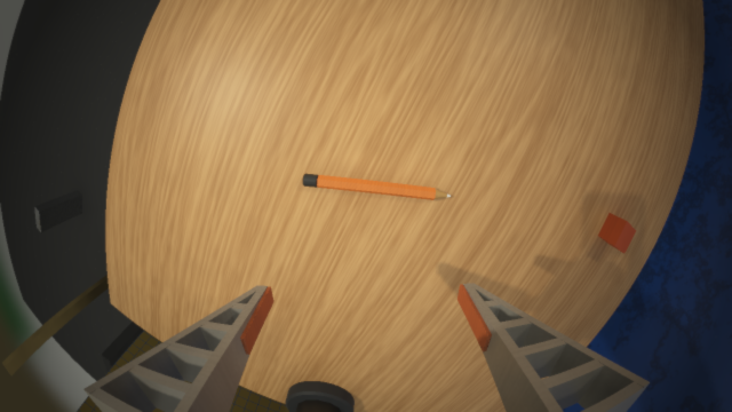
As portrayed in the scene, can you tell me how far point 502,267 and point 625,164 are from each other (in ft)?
0.63

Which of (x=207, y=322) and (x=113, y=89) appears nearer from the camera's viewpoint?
(x=207, y=322)

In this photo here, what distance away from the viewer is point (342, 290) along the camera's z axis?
0.24 metres

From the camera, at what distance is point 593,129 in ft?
0.64

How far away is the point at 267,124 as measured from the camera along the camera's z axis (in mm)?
200

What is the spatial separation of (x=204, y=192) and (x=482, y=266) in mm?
265

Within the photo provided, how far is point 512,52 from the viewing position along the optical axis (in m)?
0.18

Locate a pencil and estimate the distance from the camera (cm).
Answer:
(372,187), 20.4 cm

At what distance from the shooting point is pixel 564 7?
0.16 m

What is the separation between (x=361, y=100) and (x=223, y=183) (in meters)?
0.14

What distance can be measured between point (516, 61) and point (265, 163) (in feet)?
0.74

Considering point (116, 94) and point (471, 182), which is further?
point (116, 94)

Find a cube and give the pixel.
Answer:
[617,232]

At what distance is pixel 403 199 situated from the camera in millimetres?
217

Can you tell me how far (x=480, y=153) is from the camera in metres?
0.21

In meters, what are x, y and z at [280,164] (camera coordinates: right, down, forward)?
(-0.068, -0.033, 0.209)

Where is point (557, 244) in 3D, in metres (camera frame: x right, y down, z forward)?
(0.197, 0.039, 0.229)

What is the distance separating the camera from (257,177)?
0.21m

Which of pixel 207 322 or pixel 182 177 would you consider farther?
pixel 182 177
